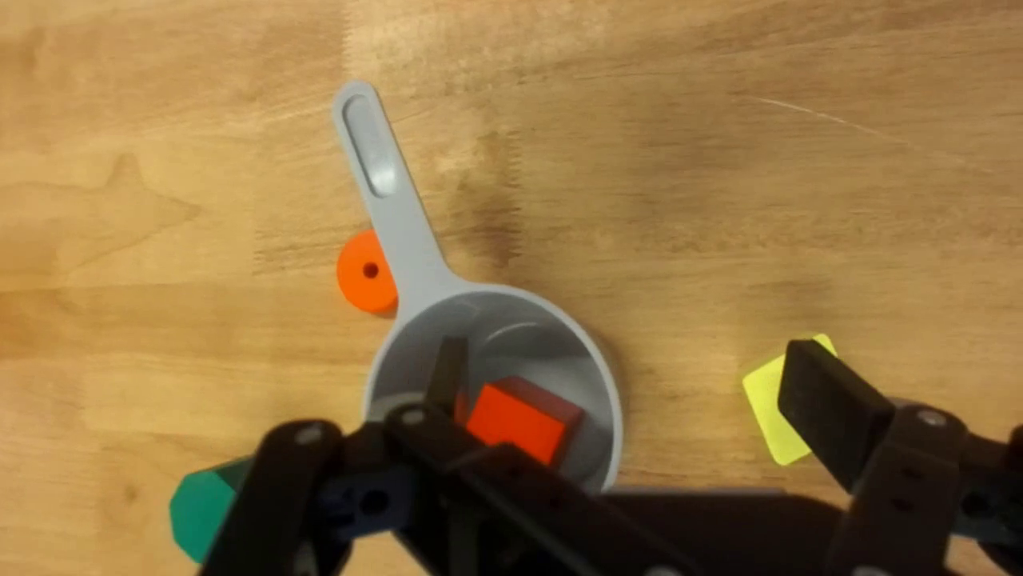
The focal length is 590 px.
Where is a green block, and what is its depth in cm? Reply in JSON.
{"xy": [208, 489], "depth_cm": 23.9}
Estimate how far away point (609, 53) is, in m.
0.23
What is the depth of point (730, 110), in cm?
22.0
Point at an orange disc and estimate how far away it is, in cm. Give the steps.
Location: (364, 273)
Edges: (350, 240), (378, 313)
Size in the image = √((378 − 350)² + (313 − 240)²) = 78 px
Physical size ≈ 3.5 cm
Distance = focal length × physical size ÷ size in the image = 590 × 3.5 ÷ 78 = 26.5 cm
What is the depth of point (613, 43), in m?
0.23
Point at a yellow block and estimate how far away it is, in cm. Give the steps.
Location: (762, 382)
Edges: (762, 366), (789, 463)
Size in the image = √((789 − 762)² + (463 − 366)²) = 101 px
Physical size ≈ 3.4 cm
Distance = focal length × physical size ÷ size in the image = 590 × 3.4 ÷ 101 = 19.9 cm
